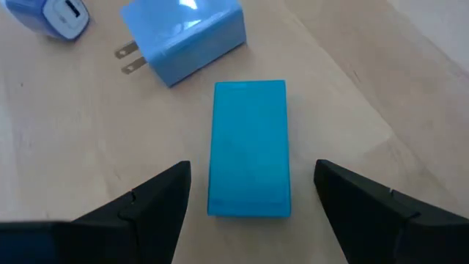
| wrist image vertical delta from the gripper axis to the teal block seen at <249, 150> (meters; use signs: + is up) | +0.012 |
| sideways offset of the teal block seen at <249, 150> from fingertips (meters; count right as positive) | -0.004 |
